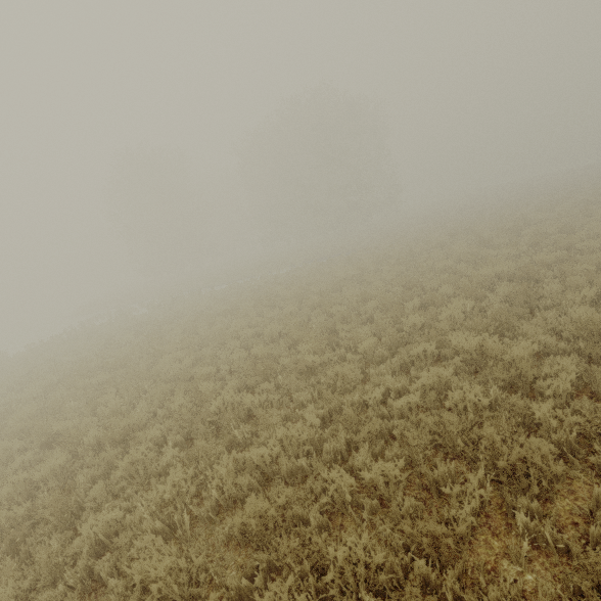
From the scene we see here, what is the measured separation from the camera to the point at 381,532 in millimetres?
3847

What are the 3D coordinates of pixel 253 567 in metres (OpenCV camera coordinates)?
(-0.52, 3.00, 3.69)

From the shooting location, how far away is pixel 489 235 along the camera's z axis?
53.7 feet

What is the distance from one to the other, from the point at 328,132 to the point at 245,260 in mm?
19249

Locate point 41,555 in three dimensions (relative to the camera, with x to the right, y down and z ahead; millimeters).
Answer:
(-3353, 3293, 4223)

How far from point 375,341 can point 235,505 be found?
4.63 m

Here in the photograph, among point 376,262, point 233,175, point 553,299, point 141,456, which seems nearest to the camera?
point 141,456

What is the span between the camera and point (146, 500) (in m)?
5.26

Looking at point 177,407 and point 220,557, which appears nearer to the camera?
point 220,557

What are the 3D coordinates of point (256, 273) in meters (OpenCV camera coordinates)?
(-4.01, -2.47, 29.35)

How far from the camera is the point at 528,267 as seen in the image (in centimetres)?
984

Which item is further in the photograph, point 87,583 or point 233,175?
point 233,175

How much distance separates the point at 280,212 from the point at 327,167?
32.7 feet

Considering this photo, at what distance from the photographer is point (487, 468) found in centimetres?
420

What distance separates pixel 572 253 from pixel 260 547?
12.1 metres

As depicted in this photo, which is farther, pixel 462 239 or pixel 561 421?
pixel 462 239

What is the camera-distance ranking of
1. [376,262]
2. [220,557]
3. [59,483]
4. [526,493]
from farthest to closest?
[376,262] → [59,483] → [220,557] → [526,493]

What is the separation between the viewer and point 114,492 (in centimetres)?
577
